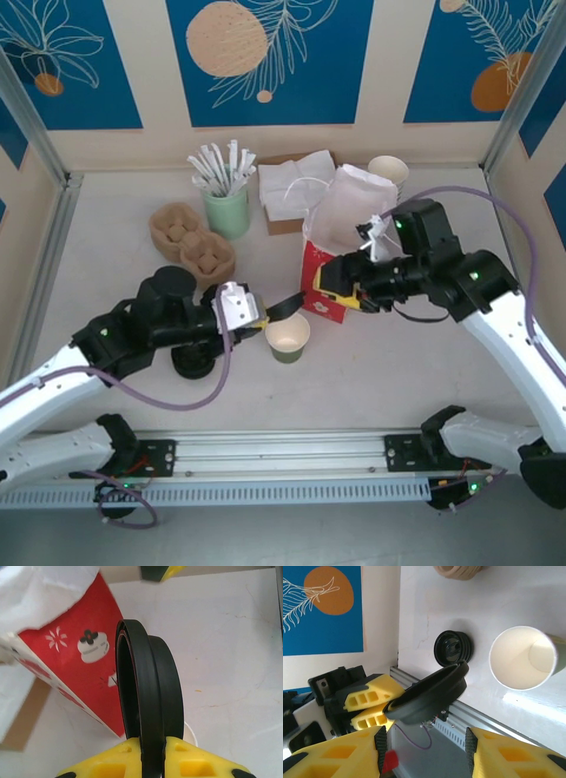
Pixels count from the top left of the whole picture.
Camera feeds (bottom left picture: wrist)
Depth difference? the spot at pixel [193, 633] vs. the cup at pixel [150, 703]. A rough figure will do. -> 16 in
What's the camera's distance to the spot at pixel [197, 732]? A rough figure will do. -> 14 in
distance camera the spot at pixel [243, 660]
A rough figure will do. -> 16 in
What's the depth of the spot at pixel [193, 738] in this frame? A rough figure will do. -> 9 in
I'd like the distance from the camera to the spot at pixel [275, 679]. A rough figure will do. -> 14 in
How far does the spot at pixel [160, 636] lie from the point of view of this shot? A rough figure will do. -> 20 in
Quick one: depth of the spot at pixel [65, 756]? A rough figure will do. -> 16 in
